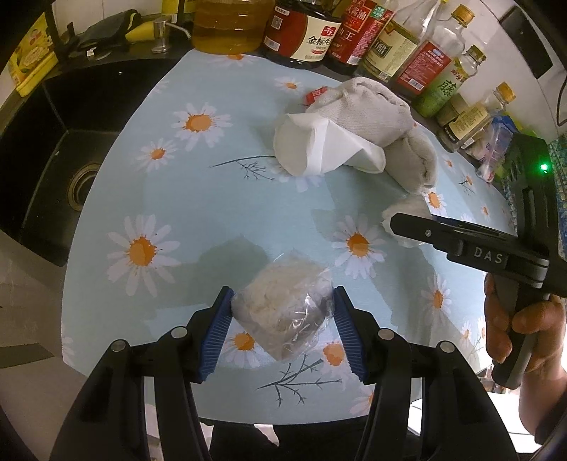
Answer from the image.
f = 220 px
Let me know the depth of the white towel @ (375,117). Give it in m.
0.160
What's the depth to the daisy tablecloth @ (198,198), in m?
0.166
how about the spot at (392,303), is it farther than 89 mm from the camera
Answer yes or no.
yes
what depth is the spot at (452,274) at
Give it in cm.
22.5
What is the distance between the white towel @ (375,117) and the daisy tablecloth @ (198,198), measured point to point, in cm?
16.7
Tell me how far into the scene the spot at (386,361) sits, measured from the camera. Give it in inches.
2.4
